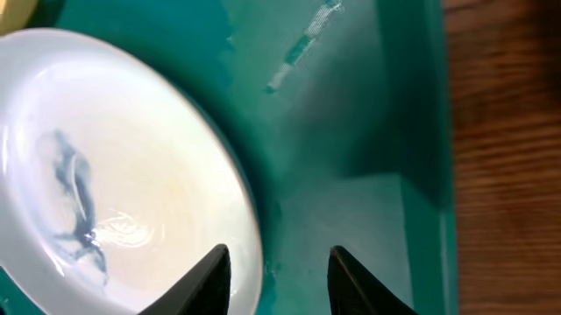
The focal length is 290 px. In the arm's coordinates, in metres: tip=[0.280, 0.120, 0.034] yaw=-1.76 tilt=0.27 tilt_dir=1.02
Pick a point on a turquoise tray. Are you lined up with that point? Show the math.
Turquoise tray: at (312, 74)
Spot straight below the gripper: (300, 205)
Error right in the picture ~ 0.003 m
Error up in the picture ~ 0.059 m
Picture right, in the arm's axes = (cos(yaw), sin(yaw)) = (cos(-1.76), sin(-1.76)) = (-0.188, -0.982)
Picture up, in the arm's axes = (-sin(yaw), cos(yaw)) = (0.982, -0.188)
Move = error right * picture right + error up * picture up = 0.003 * (-0.188, -0.982) + 0.059 * (0.982, -0.188) = (0.057, -0.014) m
Goal = tip + move = (0.280, 0.120) + (0.057, -0.014) = (0.337, 0.106) m
Distance to move = sqrt(0.057**2 + (-0.014)**2) = 0.059 m
Lined up (within 0.02 m)? 0.059 >= 0.02, so no
